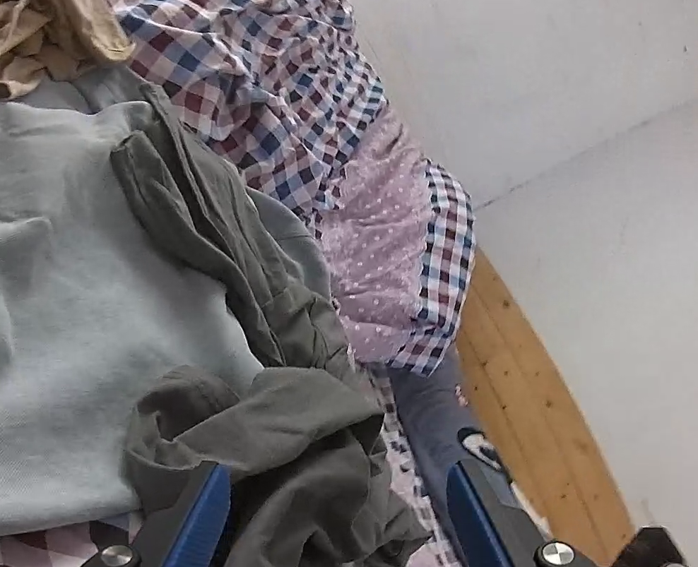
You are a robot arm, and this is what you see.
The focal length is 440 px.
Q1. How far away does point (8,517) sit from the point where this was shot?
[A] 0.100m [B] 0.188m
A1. [A]

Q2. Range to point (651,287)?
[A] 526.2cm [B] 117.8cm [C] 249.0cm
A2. [B]

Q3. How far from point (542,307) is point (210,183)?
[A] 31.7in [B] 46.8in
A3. [B]

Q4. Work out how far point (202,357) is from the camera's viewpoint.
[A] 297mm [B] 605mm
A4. [A]

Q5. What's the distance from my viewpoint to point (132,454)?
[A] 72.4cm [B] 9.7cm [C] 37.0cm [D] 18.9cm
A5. [D]

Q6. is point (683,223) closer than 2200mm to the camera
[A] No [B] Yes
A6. [B]

